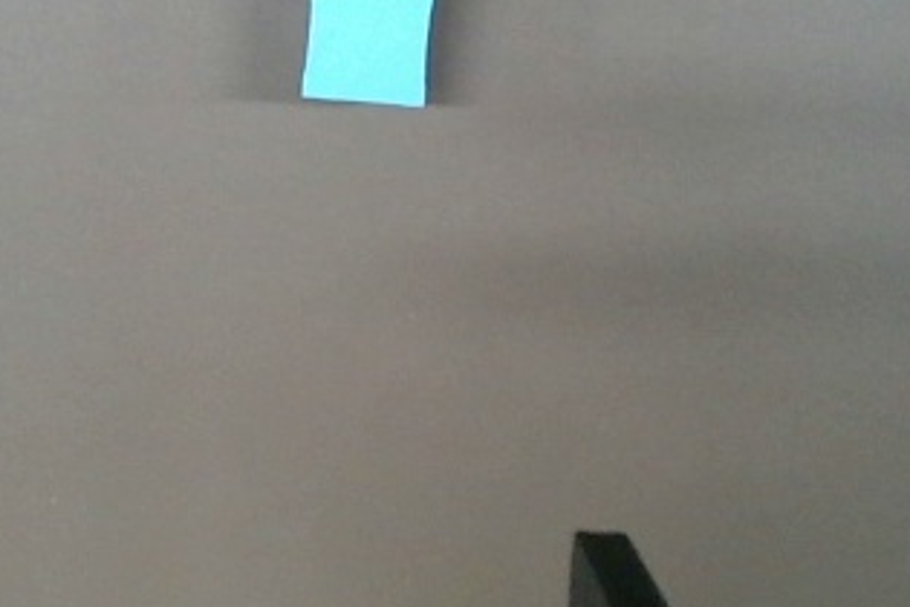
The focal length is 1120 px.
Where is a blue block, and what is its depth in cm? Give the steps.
Location: (371, 21)
Edge pixels: (311, 34), (429, 44)
Size in pixels = √((429 - 311)² + (44 - 34)²) = 118 px
Physical size ≈ 5.7 cm
Depth = focal length × physical size / size in pixels = 1120 × 5.7 / 118 = 54.1 cm
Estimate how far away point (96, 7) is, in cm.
59.8
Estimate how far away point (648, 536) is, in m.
0.64
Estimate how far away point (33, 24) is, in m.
0.60
